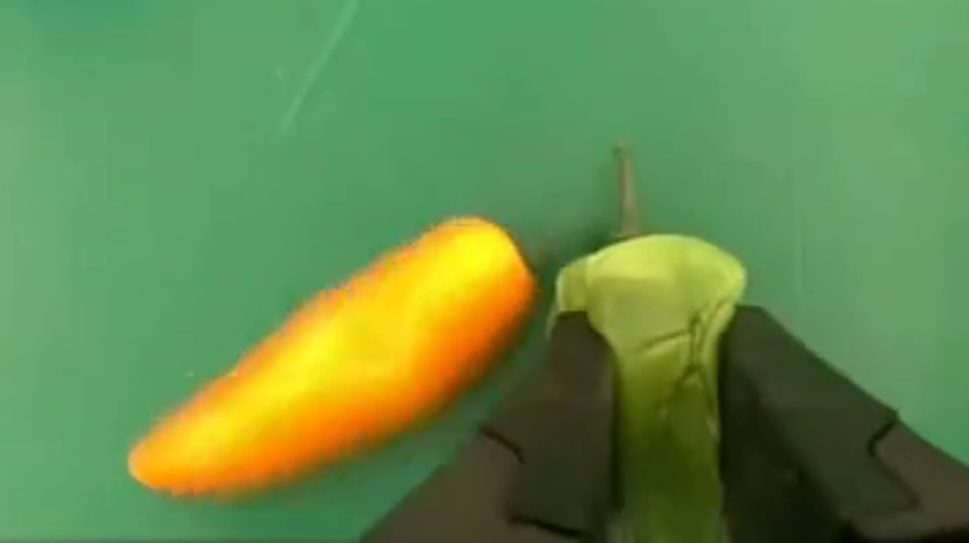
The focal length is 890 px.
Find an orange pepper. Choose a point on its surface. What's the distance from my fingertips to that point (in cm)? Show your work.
Where the fingertips would meet: at (624, 359), depth ≈ 10.9 cm
Orange pepper: at (334, 356), depth ≈ 10.6 cm
Forward = object depth − fingertip depth = 10.6 − 10.9 = -0.3 cm
Right of the fingertips ≈ -3.5 cm
Down from the fingertips ≈ -0.1 cm
Total distance = √(forward² + right² + down²) = √((-0.3)² + (-3.5)² + (-0.1)²) = 3.5 cm
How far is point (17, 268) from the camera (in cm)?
12.0
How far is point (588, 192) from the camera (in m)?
0.117
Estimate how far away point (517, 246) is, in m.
0.116
